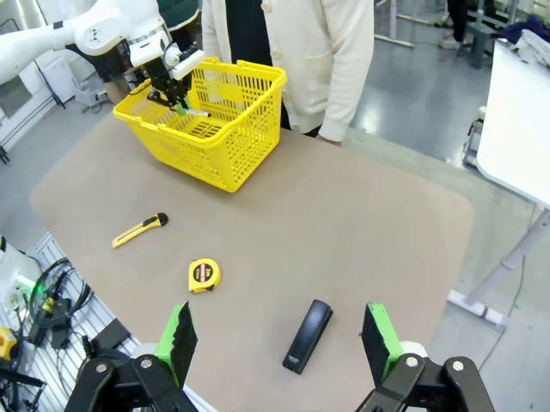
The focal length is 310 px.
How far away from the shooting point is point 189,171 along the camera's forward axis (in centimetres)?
68.9

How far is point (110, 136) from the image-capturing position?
2.999ft

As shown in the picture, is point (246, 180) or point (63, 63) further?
point (63, 63)

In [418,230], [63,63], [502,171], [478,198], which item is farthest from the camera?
[63,63]

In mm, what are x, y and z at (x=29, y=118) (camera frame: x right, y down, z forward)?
(-3291, -1264, 3078)

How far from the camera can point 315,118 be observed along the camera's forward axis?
0.82 meters

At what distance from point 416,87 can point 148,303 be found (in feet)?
8.61

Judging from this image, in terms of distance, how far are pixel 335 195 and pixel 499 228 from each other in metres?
1.45

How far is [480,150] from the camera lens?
2.187 feet

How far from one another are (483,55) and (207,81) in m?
3.39

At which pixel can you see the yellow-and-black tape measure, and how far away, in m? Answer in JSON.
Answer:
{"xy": [204, 274], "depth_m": 0.548}

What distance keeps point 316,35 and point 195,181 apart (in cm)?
44.2

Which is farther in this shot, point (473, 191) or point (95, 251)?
point (473, 191)

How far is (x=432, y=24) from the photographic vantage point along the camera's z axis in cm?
311.8

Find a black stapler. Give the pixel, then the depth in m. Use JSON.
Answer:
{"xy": [308, 335], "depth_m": 0.433}

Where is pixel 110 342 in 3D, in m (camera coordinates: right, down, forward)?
(-0.405, 0.318, 0.640)

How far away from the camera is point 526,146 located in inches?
25.81

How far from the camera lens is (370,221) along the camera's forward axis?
0.58 m

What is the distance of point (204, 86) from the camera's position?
76.0 centimetres
